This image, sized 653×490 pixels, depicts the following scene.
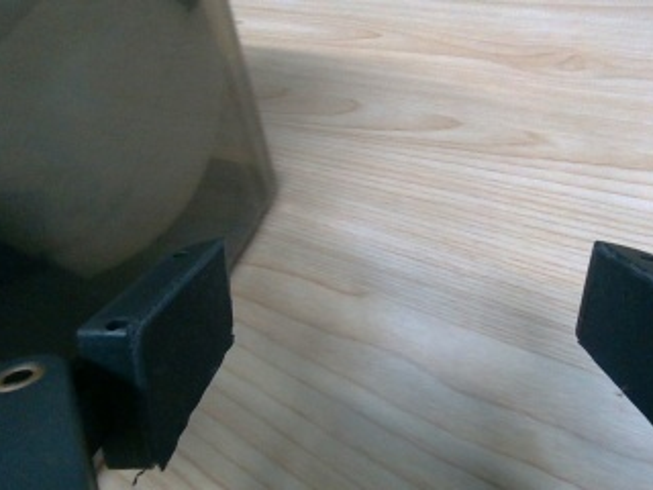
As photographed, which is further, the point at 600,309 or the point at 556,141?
the point at 556,141

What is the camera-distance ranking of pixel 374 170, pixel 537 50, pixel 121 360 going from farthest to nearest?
pixel 537 50, pixel 374 170, pixel 121 360

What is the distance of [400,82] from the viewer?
0.219m

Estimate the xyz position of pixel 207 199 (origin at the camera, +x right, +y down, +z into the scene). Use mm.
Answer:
(-40, -15, 153)

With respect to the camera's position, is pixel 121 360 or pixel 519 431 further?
pixel 519 431

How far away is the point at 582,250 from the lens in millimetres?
143

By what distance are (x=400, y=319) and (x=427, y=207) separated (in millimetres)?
49

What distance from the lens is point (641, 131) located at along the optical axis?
0.169 m

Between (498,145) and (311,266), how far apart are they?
9.3cm

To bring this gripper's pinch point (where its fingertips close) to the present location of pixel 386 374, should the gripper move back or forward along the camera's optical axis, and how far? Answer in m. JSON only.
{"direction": "forward", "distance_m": 0.021}

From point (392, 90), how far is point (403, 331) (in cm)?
12.8

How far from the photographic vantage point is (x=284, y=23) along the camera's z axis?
278mm

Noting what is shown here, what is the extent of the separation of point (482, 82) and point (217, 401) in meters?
0.179

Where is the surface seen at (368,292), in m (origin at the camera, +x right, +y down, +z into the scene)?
(0.015, 0.016, 0.151)

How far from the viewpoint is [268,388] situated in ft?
0.451

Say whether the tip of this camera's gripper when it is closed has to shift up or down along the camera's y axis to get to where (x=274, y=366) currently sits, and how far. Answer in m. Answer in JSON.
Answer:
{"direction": "down", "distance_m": 0.030}

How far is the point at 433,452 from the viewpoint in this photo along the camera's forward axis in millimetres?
117

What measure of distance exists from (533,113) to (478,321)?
10.5 cm

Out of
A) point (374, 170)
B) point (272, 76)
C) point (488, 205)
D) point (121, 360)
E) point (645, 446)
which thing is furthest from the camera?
point (272, 76)

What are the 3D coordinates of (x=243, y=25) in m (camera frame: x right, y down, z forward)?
(-0.052, -0.140, 0.287)

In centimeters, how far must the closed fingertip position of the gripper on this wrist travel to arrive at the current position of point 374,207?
6.6

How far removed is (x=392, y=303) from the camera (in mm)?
146

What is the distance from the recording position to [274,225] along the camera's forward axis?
17.8cm

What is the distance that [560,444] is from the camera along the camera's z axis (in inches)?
4.38

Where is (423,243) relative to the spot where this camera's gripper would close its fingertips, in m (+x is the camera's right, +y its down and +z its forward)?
(0.018, -0.009, 0.047)

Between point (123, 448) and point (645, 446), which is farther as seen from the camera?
point (645, 446)

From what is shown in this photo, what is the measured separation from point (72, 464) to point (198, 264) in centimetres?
4.1
